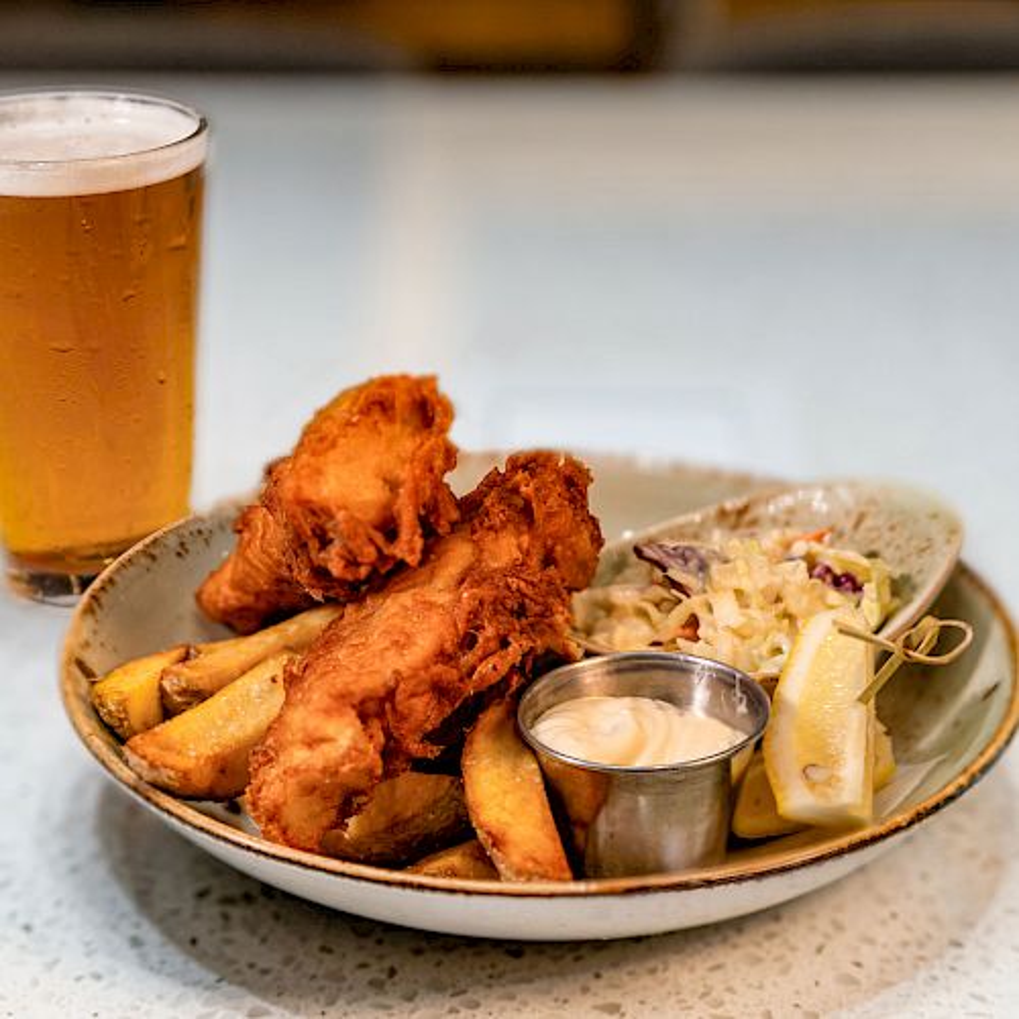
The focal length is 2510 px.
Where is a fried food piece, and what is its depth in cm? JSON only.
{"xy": [428, 649], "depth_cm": 63.9}
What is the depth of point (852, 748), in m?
0.651
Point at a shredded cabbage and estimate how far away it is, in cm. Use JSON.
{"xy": [732, 596], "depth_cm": 74.4}
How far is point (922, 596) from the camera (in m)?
0.740
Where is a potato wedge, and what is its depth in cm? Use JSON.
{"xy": [510, 801], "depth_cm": 63.3}
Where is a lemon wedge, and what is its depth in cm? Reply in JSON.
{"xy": [824, 726], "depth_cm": 65.4}
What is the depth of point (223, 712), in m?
0.672
